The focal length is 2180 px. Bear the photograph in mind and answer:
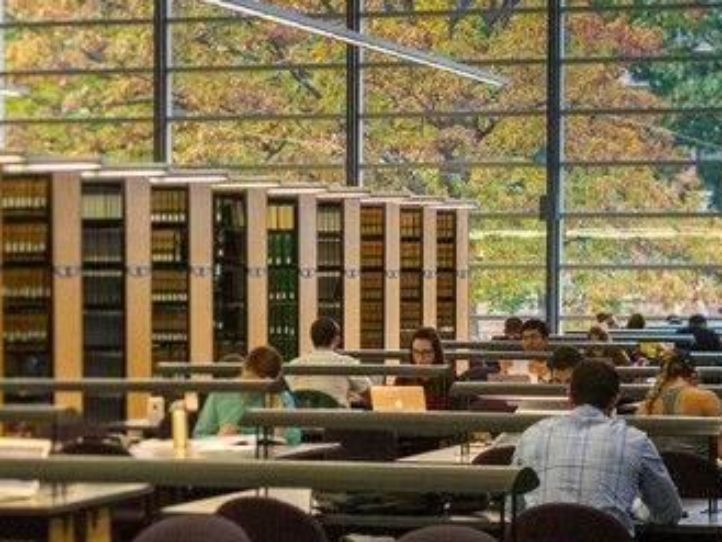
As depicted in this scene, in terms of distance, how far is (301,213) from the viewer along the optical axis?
66.5 ft

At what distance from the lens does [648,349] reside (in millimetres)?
15916

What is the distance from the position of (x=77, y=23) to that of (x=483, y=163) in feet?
16.8

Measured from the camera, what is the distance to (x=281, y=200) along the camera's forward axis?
66.7 ft

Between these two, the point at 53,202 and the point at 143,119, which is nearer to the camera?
the point at 53,202

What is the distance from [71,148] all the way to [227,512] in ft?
62.8

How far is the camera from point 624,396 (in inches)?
459

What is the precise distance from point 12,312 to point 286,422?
8390 millimetres

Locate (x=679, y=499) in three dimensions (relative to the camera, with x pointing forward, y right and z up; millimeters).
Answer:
(8092, 1156, -832)

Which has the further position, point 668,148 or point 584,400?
point 668,148

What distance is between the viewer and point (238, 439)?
10760 millimetres

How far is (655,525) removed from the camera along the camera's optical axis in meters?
7.84

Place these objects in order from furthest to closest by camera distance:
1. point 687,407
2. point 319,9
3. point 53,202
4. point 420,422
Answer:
1. point 319,9
2. point 53,202
3. point 687,407
4. point 420,422

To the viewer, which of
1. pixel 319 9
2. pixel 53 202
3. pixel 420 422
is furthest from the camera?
pixel 319 9

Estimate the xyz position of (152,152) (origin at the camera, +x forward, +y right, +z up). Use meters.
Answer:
(25.58, -2.46, 1.40)

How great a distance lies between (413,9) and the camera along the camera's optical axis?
80.4ft

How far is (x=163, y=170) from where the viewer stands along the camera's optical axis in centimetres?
1692

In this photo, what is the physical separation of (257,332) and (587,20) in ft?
26.7

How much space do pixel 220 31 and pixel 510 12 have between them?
3.38 m

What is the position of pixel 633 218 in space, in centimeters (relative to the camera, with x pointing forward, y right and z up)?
(2567, 315, 62)

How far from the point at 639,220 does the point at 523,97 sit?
1.99 m

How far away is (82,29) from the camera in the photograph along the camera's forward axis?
25.8 m

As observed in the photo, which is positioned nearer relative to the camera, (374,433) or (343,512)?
(343,512)
